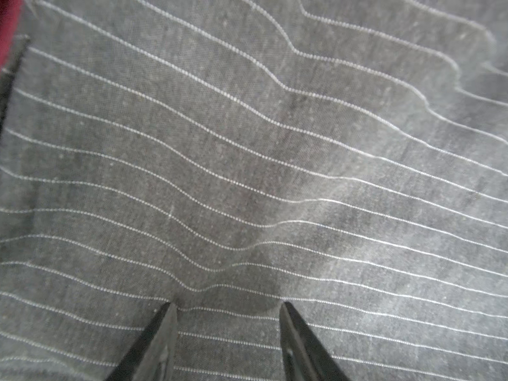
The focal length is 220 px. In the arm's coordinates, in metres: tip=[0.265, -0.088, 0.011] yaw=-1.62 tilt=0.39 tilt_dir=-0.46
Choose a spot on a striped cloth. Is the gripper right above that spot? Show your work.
Striped cloth: at (223, 157)
Spot straight below the gripper: (224, 310)
Gap right in the image ≈ -0.001 m
Gap up in the image ≈ 0.064 m
Image right, in the arm's axes = (cos(yaw), sin(yaw)) = (cos(-1.62), sin(-1.62)) = (-0.049, -0.999)
Image up, in the arm's axes = (-sin(yaw), cos(yaw)) = (0.999, -0.049)
Move = gap right × image right + gap up × image up = -0.001 × (-0.049, -0.999) + 0.064 × (0.999, -0.049) = (0.064, -0.002) m
Target = tip + move = (0.265, -0.088) + (0.064, -0.002) = (0.329, -0.090) m
Distance to move = √(0.064² + (-0.002)²) = 0.064 m
Lined up (within 0.02 m)? 0.064 ≥ 0.02, so no
